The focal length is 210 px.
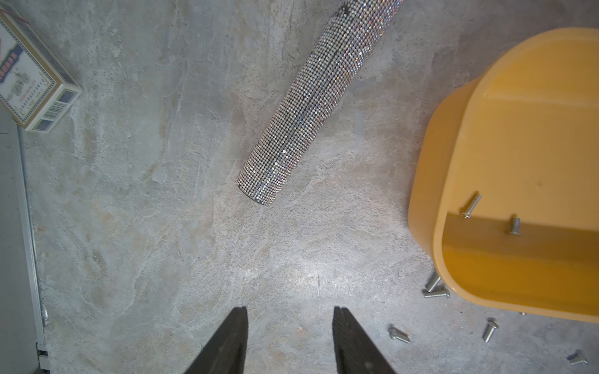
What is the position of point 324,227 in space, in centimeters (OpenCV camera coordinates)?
(3.3, 3.1, 21.1)

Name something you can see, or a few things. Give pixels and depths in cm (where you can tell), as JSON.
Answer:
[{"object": "red-and-white card box", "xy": [32, 84]}, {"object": "glittery tube", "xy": [311, 107], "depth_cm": 15.7}]

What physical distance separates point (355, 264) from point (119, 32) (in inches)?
11.84

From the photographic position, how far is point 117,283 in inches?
9.28

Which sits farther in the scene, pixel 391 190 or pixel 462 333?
pixel 462 333

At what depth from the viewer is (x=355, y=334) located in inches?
2.88

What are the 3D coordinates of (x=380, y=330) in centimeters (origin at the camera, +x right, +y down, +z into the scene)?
(9.8, 13.8, 22.9)

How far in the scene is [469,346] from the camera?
0.742ft

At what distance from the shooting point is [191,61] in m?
0.188

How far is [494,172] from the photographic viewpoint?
18.8cm

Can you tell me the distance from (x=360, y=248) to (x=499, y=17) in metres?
0.213

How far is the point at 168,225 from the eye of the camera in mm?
220

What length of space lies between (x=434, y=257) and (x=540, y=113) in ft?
0.513

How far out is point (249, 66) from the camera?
0.187 m

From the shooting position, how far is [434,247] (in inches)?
5.61

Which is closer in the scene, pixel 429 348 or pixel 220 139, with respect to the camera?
pixel 220 139

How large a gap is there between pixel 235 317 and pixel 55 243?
10.98 inches

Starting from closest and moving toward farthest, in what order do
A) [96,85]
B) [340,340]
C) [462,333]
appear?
[340,340] < [96,85] < [462,333]
